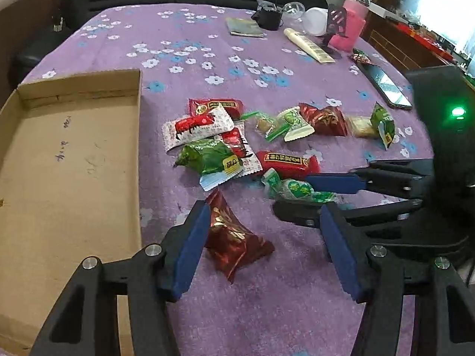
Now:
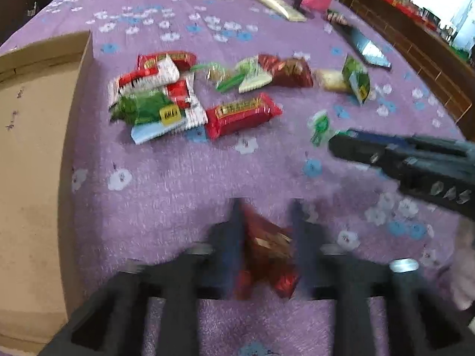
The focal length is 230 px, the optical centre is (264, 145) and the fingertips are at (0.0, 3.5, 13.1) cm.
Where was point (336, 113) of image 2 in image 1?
[365, 158]
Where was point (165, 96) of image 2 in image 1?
[226, 146]
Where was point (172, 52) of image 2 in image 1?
[222, 99]
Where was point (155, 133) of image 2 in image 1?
[220, 181]
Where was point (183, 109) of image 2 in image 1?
[240, 158]
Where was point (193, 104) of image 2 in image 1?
[248, 154]
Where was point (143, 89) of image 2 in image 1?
[200, 136]
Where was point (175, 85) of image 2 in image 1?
[230, 134]
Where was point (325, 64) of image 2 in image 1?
[354, 108]
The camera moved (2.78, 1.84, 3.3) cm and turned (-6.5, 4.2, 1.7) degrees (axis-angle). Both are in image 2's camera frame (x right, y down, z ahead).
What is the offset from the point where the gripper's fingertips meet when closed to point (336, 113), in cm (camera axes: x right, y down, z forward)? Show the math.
In image 1: (365, 158)
Lens distortion: too large to triangulate
Depth by eye: about 25.0 cm
Right of the camera: about 8.0 cm
Down from the camera: about -3.7 cm
From the fingertips = (right, down, depth) - fingertips = (8.0, -3.7, 25.0) - (0.0, 3.5, 13.1) = (8.0, -7.2, 11.9) cm
Between the fingers? no
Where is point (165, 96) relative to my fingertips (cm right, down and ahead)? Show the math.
In image 1: (226, 146)
Lens distortion: too large to triangulate
Depth by eye: about 16.0 cm
Right of the camera: about -7.5 cm
Down from the camera: about -3.7 cm
From the fingertips = (right, down, depth) - fingertips = (-7.5, -3.7, 16.0) - (0.0, 3.5, 13.1) = (-7.5, -7.2, 2.9) cm
Between the fingers? no
